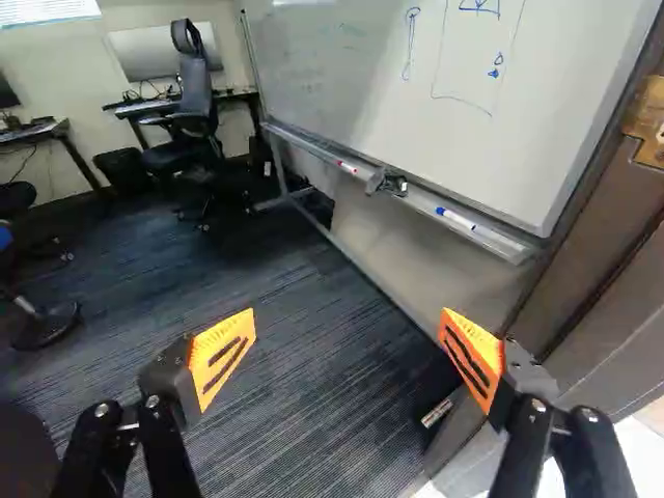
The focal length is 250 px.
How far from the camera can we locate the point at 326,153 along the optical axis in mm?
1142

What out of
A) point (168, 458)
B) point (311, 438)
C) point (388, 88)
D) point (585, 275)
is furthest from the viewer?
point (311, 438)

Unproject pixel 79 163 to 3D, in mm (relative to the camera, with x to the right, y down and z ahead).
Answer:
(-2361, -858, 2161)

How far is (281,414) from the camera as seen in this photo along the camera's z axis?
930 mm

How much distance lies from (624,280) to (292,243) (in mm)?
1648

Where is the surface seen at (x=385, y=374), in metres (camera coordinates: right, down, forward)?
(0.183, 0.479, 1.022)

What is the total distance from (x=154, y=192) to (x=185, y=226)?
0.959 m

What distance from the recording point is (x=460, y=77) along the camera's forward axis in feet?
1.769

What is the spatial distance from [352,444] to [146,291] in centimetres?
140.3

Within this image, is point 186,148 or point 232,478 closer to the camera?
point 232,478

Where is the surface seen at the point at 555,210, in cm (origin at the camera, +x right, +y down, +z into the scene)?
(42.9, -9.7, 48.8)

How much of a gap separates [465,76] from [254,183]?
2.390 m

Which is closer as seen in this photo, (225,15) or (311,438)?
(311,438)

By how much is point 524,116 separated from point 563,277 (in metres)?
0.392

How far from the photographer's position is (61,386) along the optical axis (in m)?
1.027

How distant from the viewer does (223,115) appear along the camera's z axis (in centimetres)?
268.1

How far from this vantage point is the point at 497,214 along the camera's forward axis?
1.922ft

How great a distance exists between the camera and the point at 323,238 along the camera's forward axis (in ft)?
5.786

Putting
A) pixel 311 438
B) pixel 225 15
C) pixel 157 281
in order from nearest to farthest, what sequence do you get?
pixel 311 438, pixel 157 281, pixel 225 15

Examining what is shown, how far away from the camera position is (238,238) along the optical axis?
1.815 m

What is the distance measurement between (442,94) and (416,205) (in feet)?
0.919

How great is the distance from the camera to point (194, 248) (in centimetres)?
174.4
